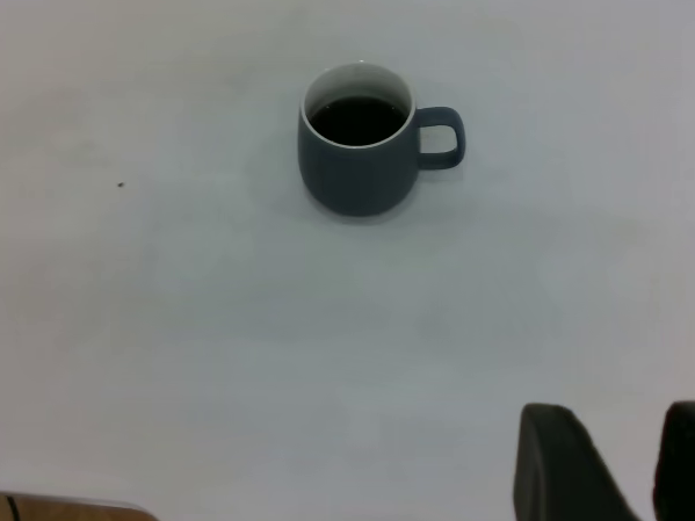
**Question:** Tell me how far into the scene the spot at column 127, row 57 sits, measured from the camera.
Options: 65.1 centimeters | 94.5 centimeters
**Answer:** 65.1 centimeters

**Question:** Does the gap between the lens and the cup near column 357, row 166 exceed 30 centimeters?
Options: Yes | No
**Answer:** Yes

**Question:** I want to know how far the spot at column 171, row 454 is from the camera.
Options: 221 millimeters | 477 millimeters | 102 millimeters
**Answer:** 477 millimeters

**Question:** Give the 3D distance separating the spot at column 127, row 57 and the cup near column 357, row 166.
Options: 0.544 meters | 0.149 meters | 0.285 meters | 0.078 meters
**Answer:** 0.285 meters

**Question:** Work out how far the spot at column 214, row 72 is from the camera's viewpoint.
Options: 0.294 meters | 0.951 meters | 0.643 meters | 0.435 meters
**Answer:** 0.643 meters

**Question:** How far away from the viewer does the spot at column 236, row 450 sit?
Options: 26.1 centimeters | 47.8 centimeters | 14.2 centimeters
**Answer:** 47.8 centimeters

